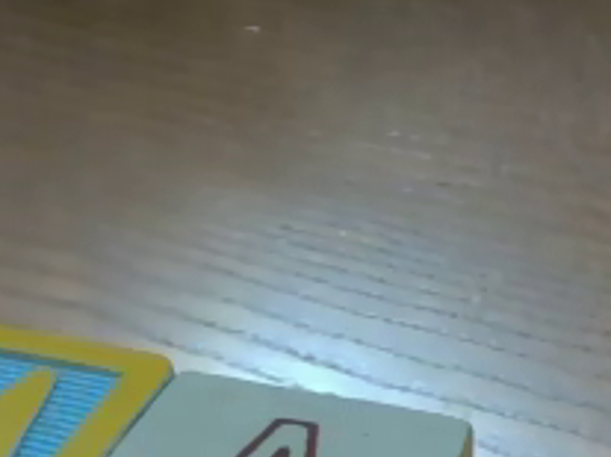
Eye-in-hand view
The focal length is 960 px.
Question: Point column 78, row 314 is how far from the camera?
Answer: 292 mm.

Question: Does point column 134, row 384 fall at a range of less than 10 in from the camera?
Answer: Yes.

